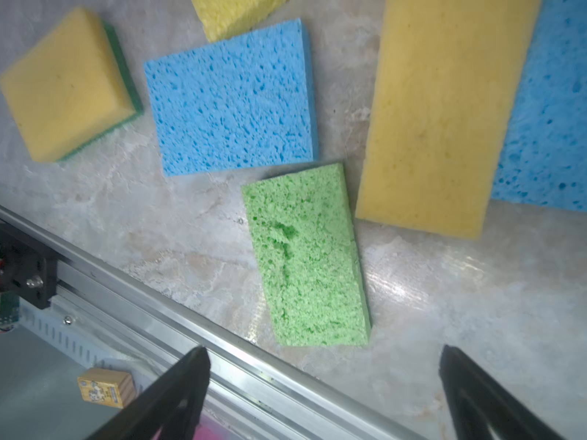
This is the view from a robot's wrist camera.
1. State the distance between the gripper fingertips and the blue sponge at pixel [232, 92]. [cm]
Approximately 16.4 centimetres.
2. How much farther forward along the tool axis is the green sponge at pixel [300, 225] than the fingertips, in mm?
90 millimetres along the approach axis.
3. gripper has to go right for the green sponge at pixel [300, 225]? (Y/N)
N.
